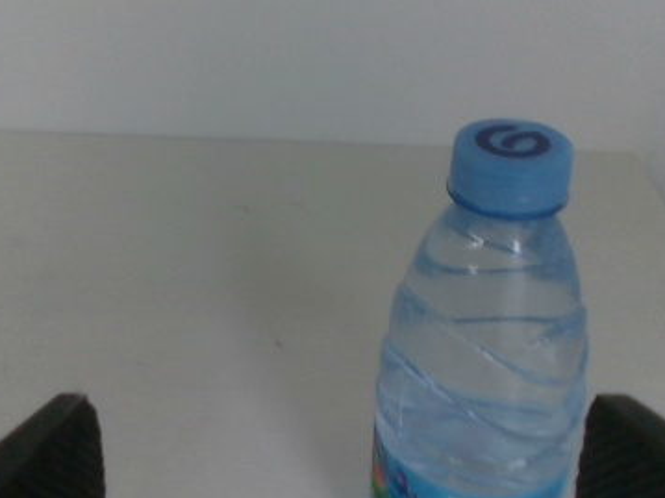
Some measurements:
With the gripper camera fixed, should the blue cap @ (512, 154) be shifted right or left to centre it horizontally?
Left

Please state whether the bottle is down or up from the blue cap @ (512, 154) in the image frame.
Down

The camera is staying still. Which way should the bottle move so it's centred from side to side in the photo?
Left

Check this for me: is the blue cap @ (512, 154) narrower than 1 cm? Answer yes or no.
No

